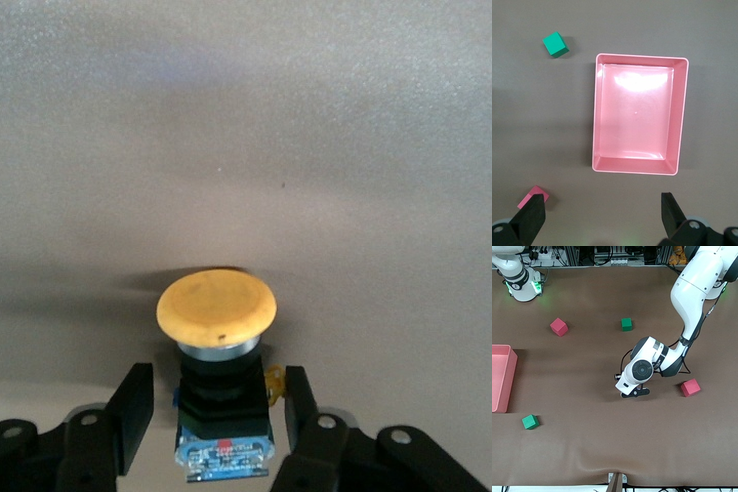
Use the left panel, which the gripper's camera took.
Question: Which one is less deep in the scene, the surface at (450, 255) or the button located at (218, 307)?
Answer: The button located at (218, 307).

Question: Of the surface at (489, 407) and the surface at (376, 321), which lies nearer to the camera?
Answer: The surface at (376, 321).

Question: Compared with the surface at (470, 346), is the surface at (259, 177) closer to the camera?
Answer: Yes.

Question: Work out how far the surface at (424, 445) is from the camera's viewpoint.
Answer: 103 millimetres.

